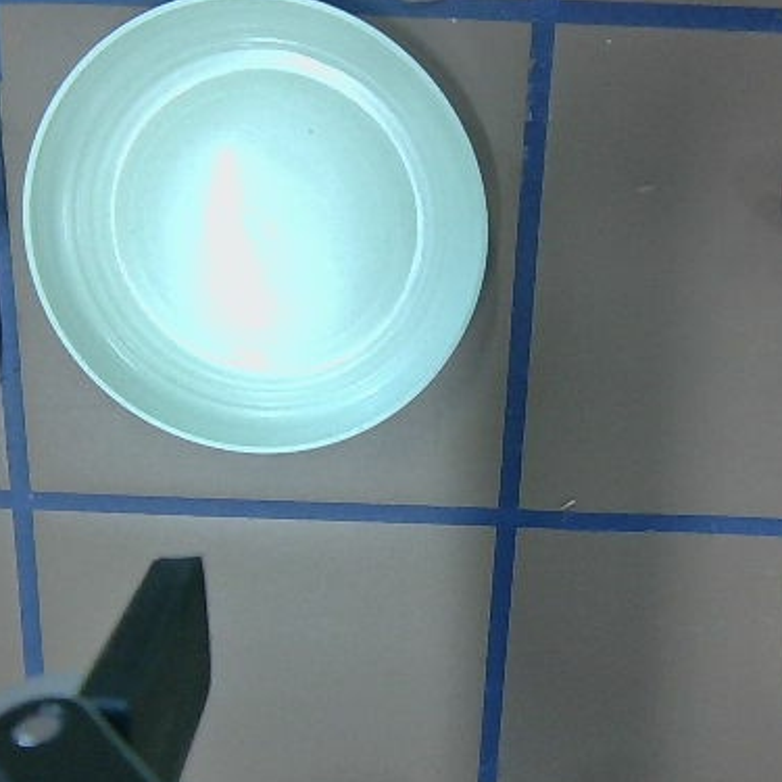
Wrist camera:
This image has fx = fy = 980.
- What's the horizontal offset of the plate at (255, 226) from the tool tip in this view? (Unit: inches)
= 3.7 to the left
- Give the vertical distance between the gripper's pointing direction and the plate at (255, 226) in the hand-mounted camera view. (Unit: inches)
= 1.2 up
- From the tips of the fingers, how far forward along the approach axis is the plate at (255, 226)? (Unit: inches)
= 11.2
